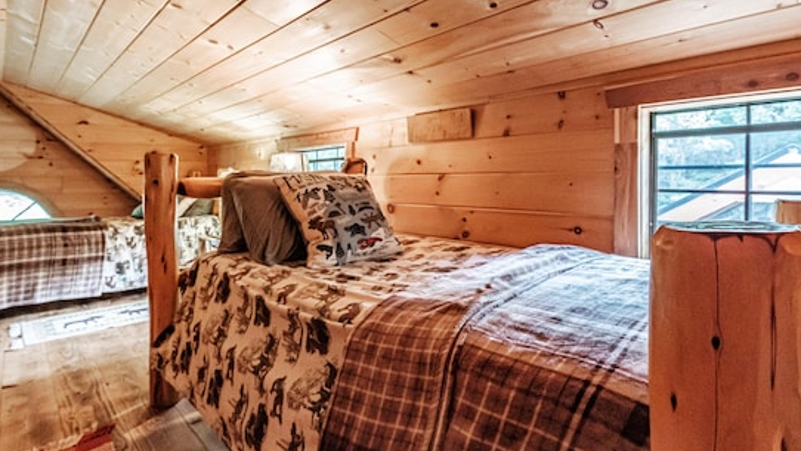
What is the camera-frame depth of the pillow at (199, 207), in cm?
399.2
